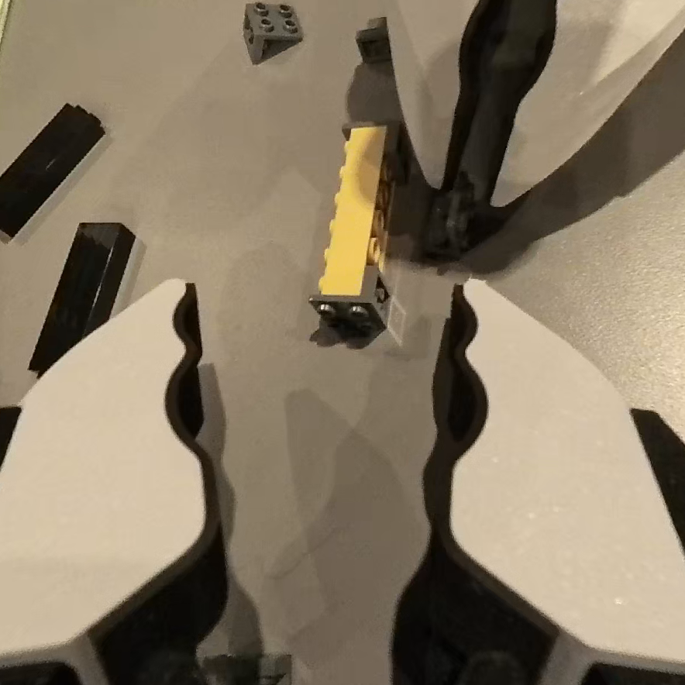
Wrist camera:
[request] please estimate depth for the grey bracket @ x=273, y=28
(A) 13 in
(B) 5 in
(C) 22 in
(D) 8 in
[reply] (D) 8 in
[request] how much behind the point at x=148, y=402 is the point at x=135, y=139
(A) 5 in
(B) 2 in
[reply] (A) 5 in
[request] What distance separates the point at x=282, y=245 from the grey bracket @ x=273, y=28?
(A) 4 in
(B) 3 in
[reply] (B) 3 in
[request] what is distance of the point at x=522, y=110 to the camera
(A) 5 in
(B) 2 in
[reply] (A) 5 in
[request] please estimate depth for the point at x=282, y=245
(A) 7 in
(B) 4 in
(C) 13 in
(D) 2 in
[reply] (A) 7 in
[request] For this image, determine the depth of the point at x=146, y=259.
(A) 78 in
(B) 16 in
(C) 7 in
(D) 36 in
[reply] (C) 7 in
